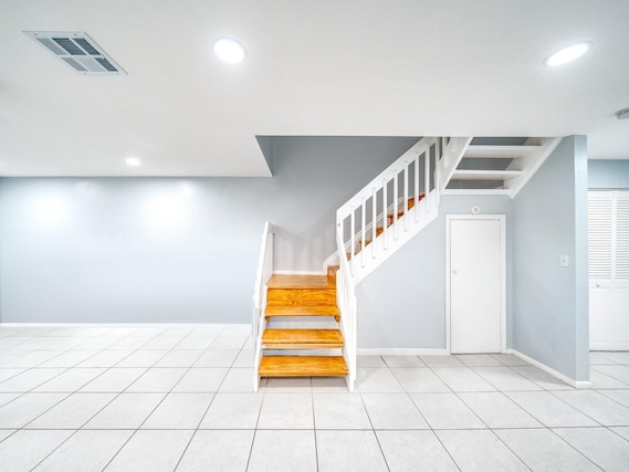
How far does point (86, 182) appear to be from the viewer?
4.45 meters

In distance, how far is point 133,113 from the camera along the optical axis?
231 centimetres

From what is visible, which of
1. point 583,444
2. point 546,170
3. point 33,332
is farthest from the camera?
point 33,332

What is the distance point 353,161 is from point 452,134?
1860mm

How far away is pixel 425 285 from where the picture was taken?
3577mm

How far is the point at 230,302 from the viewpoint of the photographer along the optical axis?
14.9 feet

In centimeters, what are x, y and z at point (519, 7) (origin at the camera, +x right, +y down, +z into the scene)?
(98, -110, 133)

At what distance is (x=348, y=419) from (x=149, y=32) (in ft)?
9.96

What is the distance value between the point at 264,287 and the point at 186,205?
7.82ft

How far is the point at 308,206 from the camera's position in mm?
4535

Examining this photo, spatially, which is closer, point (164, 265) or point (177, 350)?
point (177, 350)

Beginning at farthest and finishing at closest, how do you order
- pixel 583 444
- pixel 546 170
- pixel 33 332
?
pixel 33 332
pixel 546 170
pixel 583 444

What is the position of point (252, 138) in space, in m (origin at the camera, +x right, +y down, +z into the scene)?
(-0.68, -1.07, 2.89)

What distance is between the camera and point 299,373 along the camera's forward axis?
272 cm

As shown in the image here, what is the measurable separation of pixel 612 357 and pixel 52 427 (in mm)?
6260

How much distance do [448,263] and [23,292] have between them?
6.86 m

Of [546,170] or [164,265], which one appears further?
[164,265]

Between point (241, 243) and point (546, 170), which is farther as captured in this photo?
point (241, 243)

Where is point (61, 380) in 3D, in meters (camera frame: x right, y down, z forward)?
(-2.75, 1.57, 2.78)

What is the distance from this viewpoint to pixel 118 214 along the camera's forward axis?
4475 millimetres

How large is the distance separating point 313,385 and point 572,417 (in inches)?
89.4

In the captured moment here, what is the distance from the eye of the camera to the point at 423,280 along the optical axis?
3577 mm

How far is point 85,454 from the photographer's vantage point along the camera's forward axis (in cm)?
185
